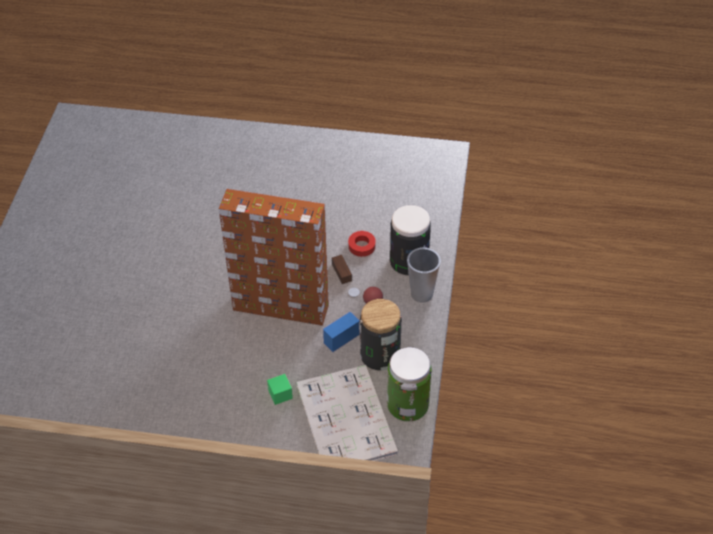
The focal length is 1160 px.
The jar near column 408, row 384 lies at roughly 2.15 metres from the camera.
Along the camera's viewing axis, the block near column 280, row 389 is 2.25 metres out.
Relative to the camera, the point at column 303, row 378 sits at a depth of 2.31 metres.
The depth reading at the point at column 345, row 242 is 2.54 metres.
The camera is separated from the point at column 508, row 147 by 4.00 metres.
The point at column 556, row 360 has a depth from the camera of 3.42 metres.
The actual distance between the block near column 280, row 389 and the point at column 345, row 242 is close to 0.43 metres.
